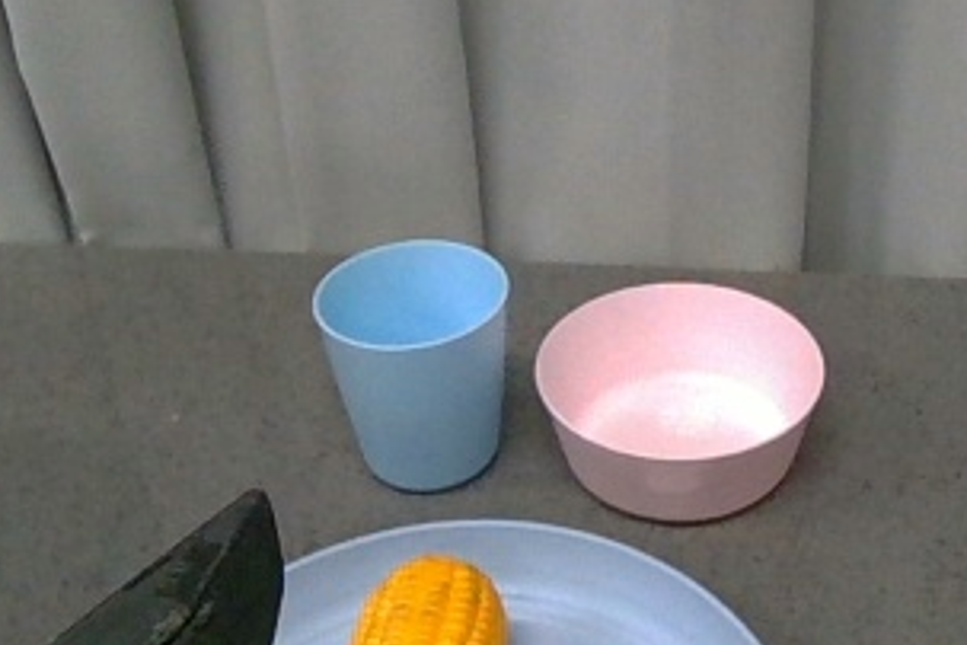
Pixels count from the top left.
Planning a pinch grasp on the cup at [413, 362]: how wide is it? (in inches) Around 2.6 inches.
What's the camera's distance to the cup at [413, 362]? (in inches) Around 19.1 inches.
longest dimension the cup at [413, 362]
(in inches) Around 4.1 inches.
